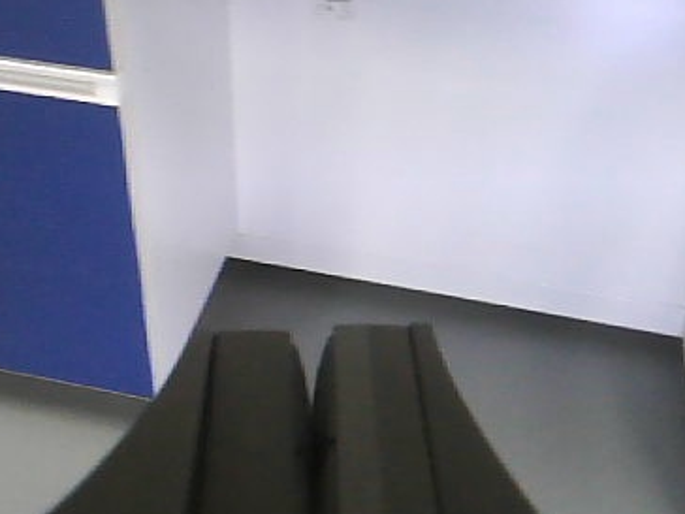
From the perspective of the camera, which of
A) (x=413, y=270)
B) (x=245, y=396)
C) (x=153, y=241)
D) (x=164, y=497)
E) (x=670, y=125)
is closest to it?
(x=164, y=497)

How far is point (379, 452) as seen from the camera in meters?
0.092

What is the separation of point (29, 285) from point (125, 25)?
1.200ft

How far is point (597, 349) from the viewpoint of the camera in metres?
1.364

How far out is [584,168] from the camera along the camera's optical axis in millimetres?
1220

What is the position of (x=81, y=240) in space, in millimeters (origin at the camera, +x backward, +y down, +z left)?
(-1020, -18, 288)

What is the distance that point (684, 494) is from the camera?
1.181m

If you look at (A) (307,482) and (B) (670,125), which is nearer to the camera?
(A) (307,482)

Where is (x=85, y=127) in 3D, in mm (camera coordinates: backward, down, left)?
(-916, -130, 258)

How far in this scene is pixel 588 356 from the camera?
1351 millimetres

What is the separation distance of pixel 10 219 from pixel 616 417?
0.808m

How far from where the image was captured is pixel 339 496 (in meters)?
0.086

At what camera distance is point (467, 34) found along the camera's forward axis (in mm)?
1129

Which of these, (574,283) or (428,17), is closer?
(428,17)

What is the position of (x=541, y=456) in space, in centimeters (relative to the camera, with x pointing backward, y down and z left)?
(-122.4, 25.0, -25.0)

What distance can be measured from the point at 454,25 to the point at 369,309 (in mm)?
475

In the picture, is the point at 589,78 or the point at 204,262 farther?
the point at 204,262

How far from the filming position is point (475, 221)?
4.318 feet

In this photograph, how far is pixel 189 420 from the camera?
94 mm

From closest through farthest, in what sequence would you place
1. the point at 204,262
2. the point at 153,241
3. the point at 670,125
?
the point at 153,241
the point at 670,125
the point at 204,262

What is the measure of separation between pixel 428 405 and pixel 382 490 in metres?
0.015

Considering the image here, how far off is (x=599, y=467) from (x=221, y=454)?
1.190 metres

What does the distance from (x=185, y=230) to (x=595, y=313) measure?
61.1 cm
